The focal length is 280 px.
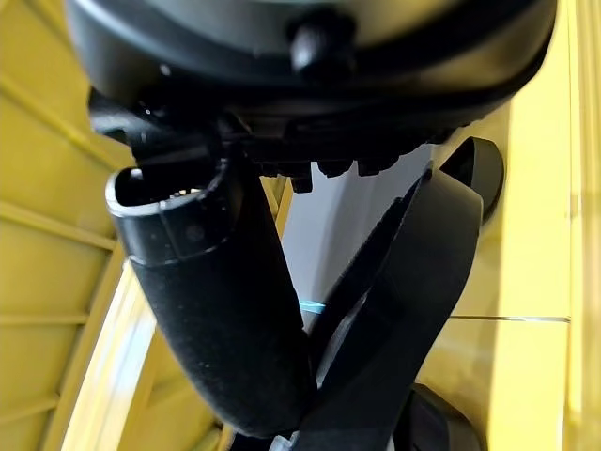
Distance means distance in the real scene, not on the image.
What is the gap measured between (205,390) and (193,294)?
1.31 inches

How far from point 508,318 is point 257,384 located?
334mm

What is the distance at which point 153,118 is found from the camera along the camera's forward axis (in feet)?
0.186

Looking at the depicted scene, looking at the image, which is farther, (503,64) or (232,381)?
(232,381)

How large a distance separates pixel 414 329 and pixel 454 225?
0.164 ft

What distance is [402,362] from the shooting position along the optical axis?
0.107 metres

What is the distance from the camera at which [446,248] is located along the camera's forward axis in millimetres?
124

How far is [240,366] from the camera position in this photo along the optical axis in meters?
0.074

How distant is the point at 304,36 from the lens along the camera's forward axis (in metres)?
0.044

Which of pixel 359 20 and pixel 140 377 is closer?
pixel 359 20

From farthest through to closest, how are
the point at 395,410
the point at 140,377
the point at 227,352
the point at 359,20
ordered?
the point at 140,377
the point at 395,410
the point at 227,352
the point at 359,20

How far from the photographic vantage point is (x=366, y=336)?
0.362 feet

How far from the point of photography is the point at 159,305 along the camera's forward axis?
6.5cm

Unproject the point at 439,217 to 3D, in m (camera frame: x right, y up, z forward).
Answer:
(0.062, 0.007, 0.125)

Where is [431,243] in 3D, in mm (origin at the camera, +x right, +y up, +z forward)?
(57, -5, 122)

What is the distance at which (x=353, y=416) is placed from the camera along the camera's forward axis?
0.100 metres

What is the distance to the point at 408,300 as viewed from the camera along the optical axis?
0.378ft

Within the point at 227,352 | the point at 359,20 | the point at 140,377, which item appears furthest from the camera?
the point at 140,377

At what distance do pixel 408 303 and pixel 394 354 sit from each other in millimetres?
21

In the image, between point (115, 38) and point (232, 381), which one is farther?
point (232, 381)

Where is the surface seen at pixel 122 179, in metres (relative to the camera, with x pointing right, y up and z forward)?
(-0.038, 0.012, 0.062)

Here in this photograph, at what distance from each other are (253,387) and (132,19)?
8.5 cm
